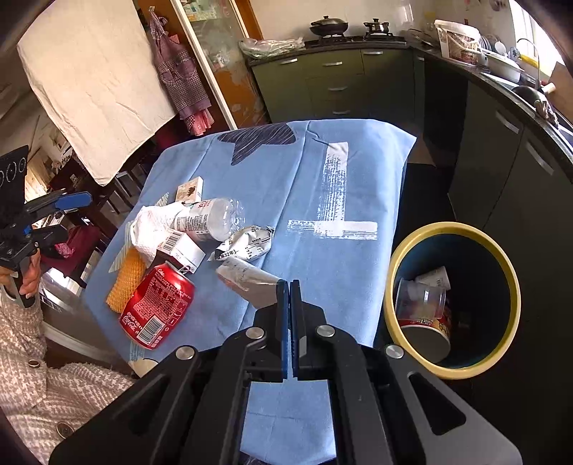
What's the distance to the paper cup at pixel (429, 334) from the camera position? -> approx. 0.285 m
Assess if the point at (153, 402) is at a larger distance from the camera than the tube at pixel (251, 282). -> nope
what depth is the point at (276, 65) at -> approx. 1.350 m
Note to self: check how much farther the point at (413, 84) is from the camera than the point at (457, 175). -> approx. 0.357 m
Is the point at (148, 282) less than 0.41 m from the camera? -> yep
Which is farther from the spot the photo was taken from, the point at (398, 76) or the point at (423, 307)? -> the point at (398, 76)
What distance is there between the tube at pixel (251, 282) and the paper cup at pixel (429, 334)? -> approx. 0.327 m
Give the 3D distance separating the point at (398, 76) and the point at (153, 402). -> approx. 1.906 m
